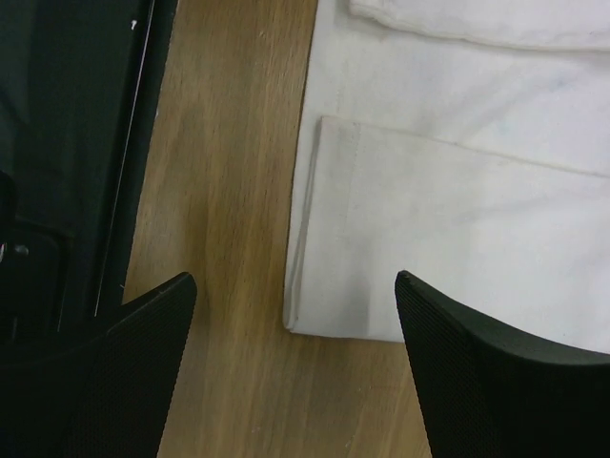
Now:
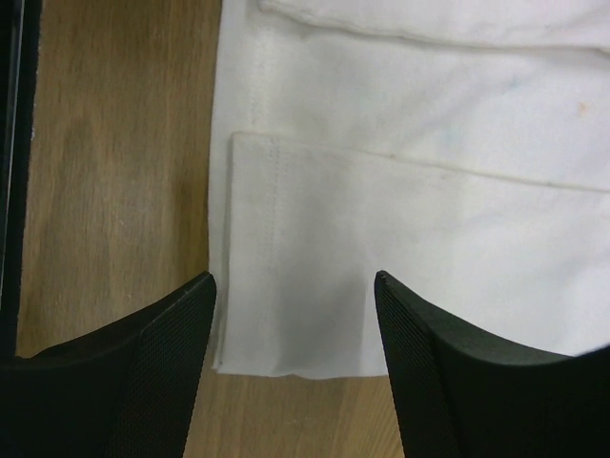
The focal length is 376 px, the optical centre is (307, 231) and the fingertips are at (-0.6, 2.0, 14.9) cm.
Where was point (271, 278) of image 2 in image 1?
[343, 245]
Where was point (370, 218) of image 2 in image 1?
[433, 198]
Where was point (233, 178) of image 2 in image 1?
[318, 155]
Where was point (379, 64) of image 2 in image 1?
[444, 63]
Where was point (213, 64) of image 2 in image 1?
[306, 59]
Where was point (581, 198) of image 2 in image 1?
out of view
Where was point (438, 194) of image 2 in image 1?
[495, 178]
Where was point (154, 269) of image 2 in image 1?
[245, 235]
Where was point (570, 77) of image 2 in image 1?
out of view
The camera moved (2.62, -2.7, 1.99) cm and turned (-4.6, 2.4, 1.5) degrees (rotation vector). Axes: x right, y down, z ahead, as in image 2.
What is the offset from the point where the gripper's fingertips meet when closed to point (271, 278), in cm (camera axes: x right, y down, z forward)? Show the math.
Match in image 1: (343, 245)
Lens distortion: small
Without the rotation = (343, 245) rotated by (4.6, -2.4, -1.5) degrees = (327, 214)
Disparity in y = 214 - 278 = -64 px
Pixels from centre = 214 - 231 = -17 px
Depth = (focal length · move down - pixels from centre · move ahead) / disparity = (376 · (-2.7) - (-17) · 1.99) / (-64) = (-1015.2 - (-33.83)) / (-64) = -981.37 / (-64) = 15.3 cm
Right of the camera = (x - centre x) · depth / focal length = (271 - 307) · 15.3 / 376 = -1.5 cm
Down from the camera = (y - centre y) · depth / focal length = (278 - 231) · 15.3 / 376 = 1.9 cm
Offset = (right, down, depth) - fingertips = (-1.5, 1.9, 15.3) - (-0.6, 2.0, 14.9) = (-0.9, -0.1, 0.4) cm
Would the fingertips close on that exact spot? yes
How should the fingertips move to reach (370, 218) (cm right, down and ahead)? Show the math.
Match in image 1: (433, 198)
Lens distortion: small
Without the rotation = (433, 198) rotated by (4.6, -2.4, -1.5) degrees = (416, 165)
Disparity in y = 165 - 218 = -53 px
Pixels from centre = 165 - 231 = -66 px
Depth = (focal length · move down - pixels from centre · move ahead) / disparity = (376 · (-2.7) - (-66) · 1.99) / (-53) = (-1015.2 - (-131.34)) / (-53) = -883.86 / (-53) = 16.7 cm
Right of the camera = (x - centre x) · depth / focal length = (370 - 307) · 16.7 / 376 = 2.8 cm
Down from the camera = (y - centre y) · depth / focal length = (218 - 231) · 16.7 / 376 = -0.6 cm
Offset = (right, down, depth) - fingertips = (2.8, -0.6, 16.7) - (-0.6, 2.0, 14.9) = (3.4, -2.6, 1.8) cm
Would the fingertips close on that exact spot? no
